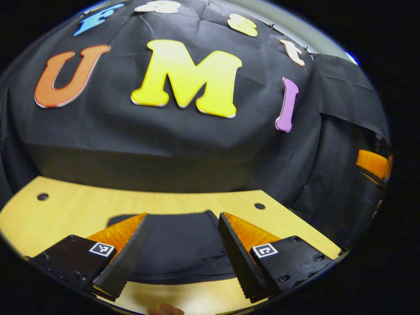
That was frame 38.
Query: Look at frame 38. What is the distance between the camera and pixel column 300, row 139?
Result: ~63.7 centimetres.
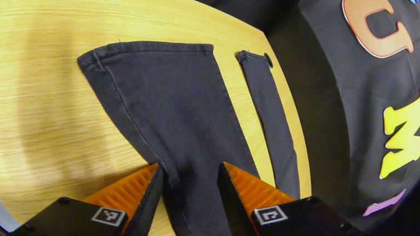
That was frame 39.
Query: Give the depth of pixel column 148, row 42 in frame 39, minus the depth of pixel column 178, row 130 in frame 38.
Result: -23.1 centimetres.
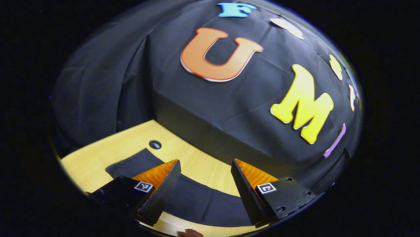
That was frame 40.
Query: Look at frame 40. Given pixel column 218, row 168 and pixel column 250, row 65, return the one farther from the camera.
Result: Pixel column 218, row 168.
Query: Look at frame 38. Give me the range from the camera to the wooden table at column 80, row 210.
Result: ~25.5 centimetres.
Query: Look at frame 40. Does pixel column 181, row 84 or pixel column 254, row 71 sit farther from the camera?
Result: Pixel column 181, row 84.
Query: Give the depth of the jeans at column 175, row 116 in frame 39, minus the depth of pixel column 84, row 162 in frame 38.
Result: -13.3 centimetres.
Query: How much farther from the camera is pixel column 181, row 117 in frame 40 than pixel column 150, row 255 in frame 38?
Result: 20.2 centimetres.
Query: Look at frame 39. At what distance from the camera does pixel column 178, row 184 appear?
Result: ~15.0 centimetres.
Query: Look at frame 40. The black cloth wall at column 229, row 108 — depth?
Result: ~36.2 centimetres.
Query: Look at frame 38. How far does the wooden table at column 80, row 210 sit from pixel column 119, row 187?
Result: ~17.0 centimetres.
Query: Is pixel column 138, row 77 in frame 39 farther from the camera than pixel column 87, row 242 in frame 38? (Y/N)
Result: Y.
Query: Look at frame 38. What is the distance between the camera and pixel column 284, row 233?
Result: ~38.2 centimetres.
